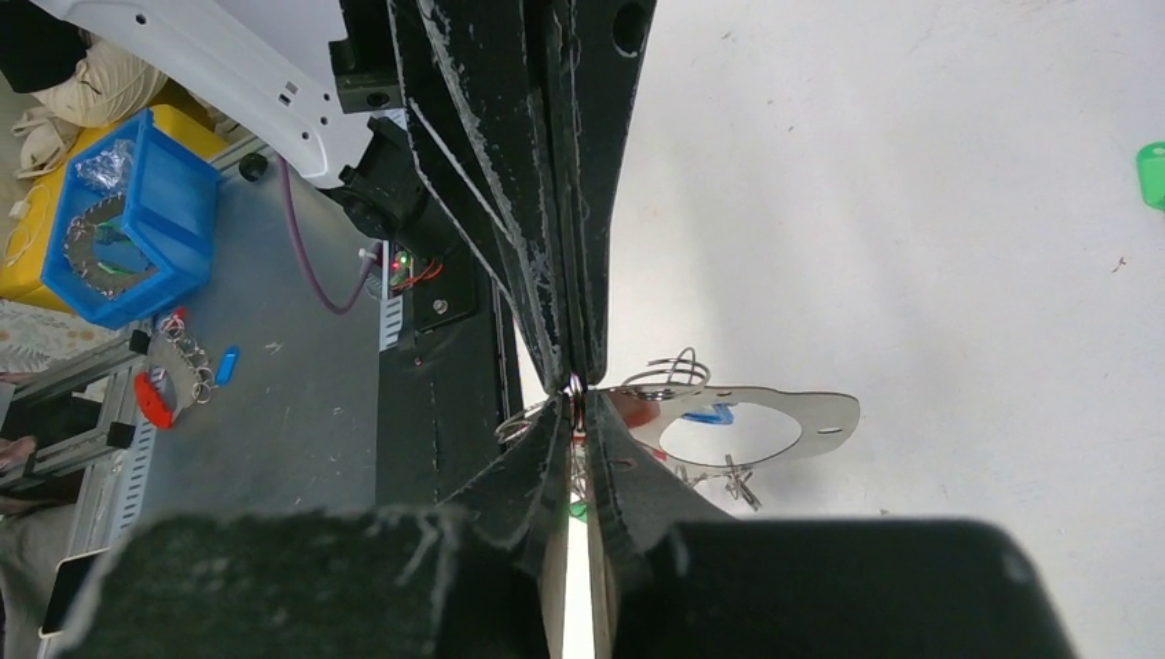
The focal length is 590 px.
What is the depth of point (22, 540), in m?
0.809
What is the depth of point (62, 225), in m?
0.753
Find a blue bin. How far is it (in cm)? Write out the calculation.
Position in the image: (172, 192)
Edge pixels: (65, 301), (197, 157)
Size in the image = √((197 - 65)² + (301 - 157)²) = 195 px
Physical size ≈ 24.4 cm
Depth = focal length × physical size / size in the image = 590 × 24.4 / 195 = 73.8 cm
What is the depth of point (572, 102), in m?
0.121
